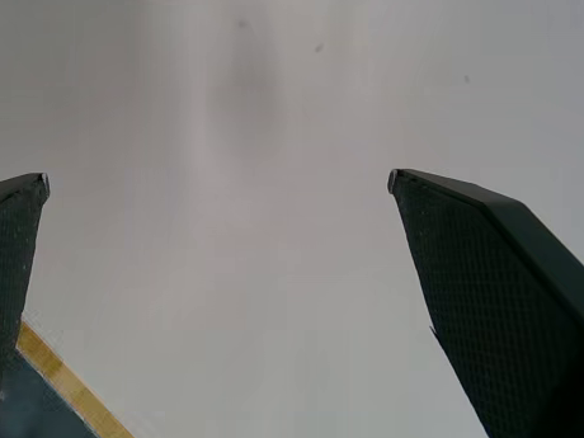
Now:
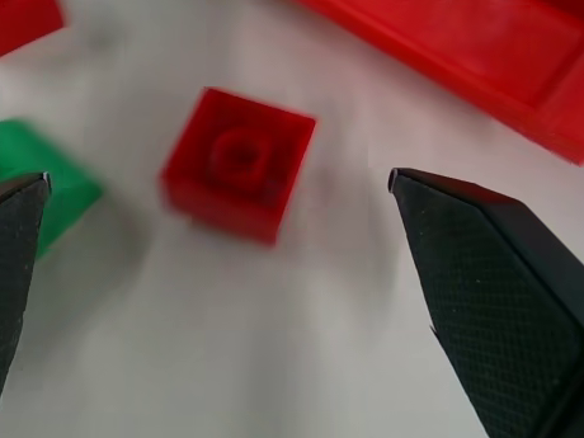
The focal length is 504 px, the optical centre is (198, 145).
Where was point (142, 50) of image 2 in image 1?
out of view
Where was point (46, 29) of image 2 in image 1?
out of view
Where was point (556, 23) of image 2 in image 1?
out of view
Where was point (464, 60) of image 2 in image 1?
out of view
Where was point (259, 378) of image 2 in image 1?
out of view
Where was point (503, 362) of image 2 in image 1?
on the gripper
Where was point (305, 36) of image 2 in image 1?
out of view
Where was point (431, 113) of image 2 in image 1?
out of view
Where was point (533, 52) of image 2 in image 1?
out of view
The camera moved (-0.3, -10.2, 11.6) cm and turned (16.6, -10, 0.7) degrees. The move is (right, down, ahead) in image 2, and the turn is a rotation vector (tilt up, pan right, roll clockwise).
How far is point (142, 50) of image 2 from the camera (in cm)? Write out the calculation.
Same point in image 1: out of view, so can't triangulate
Depth ≈ 17.1 cm
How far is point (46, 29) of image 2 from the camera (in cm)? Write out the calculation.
Same point in image 1: out of view, so can't triangulate
Depth ≈ 17.5 cm
